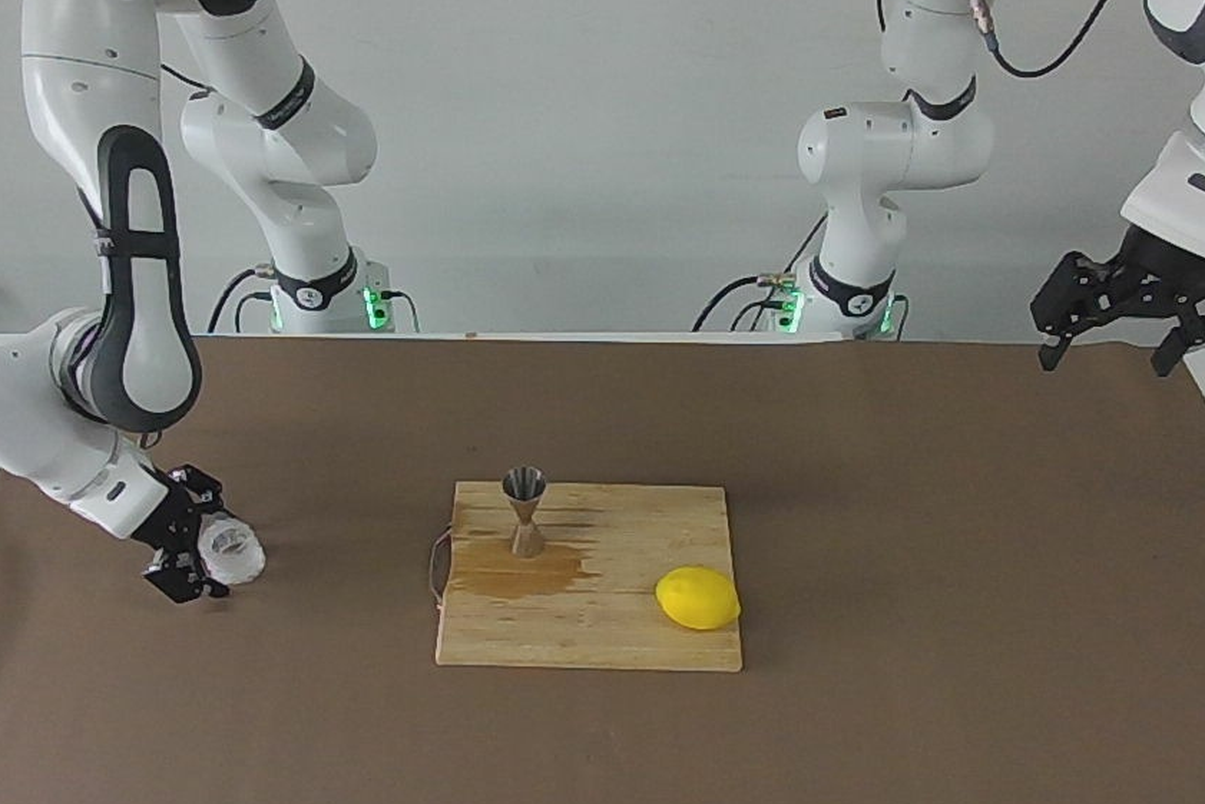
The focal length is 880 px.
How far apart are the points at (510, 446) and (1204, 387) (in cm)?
95.8
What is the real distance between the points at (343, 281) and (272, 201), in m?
0.156
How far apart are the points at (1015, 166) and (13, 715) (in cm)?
190.5
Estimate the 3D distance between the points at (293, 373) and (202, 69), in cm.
38.0
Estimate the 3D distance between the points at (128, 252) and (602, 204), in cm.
120.8
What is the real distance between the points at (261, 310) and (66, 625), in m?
0.591
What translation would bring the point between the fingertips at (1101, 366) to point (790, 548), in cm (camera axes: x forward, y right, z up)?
32.2, -17.5, -16.7
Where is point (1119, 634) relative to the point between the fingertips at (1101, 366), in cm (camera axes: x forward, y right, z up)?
26.0, 17.9, -26.0
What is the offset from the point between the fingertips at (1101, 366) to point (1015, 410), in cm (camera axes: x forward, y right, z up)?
44.9, 15.8, 1.1
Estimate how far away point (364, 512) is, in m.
1.072
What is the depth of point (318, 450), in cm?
113.1
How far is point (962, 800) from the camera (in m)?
0.875
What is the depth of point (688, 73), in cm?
158.2
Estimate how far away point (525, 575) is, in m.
0.999
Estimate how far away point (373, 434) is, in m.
1.144
